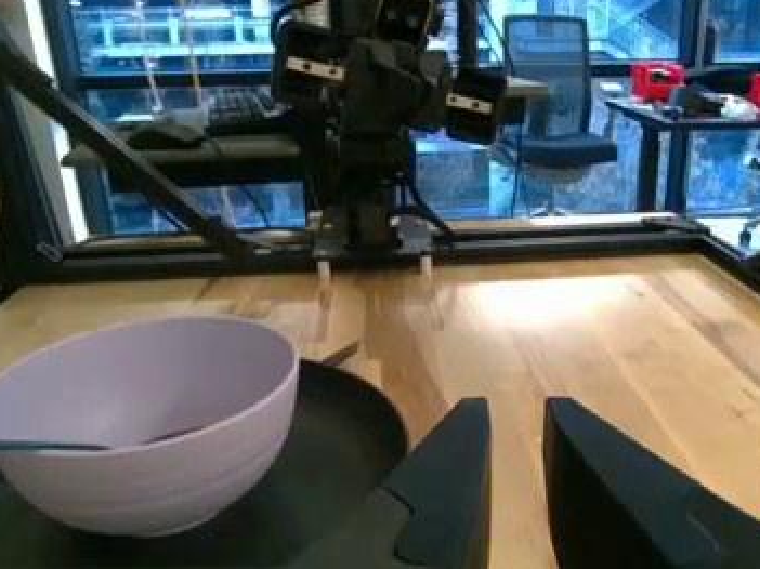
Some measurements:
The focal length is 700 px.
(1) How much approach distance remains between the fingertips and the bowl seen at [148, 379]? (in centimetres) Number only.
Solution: 26.8
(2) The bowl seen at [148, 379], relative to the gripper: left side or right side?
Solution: left
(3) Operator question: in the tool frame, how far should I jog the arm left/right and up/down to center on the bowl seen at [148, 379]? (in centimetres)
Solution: left by 19.0, down by 12.7
